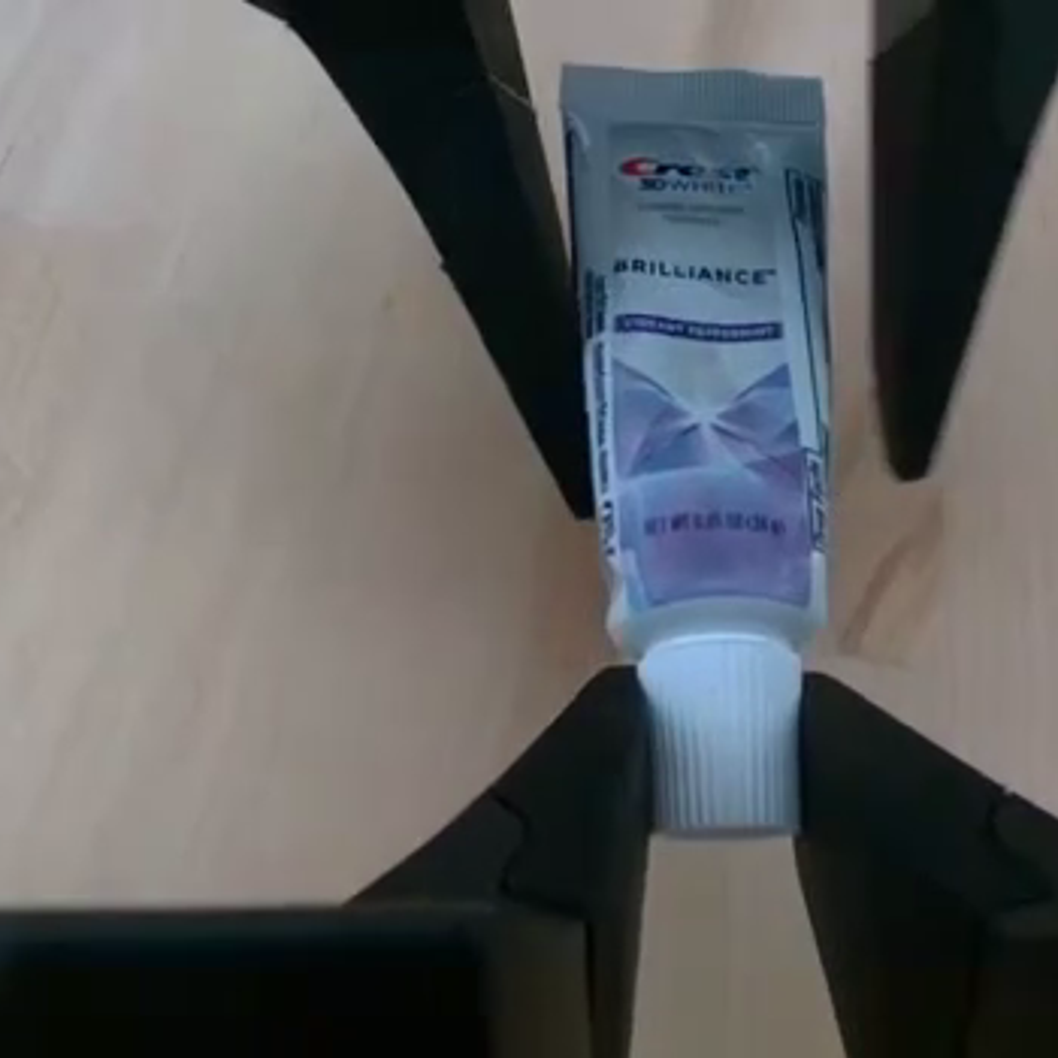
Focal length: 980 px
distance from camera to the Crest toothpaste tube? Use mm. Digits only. 105
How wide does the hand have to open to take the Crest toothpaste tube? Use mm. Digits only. 25
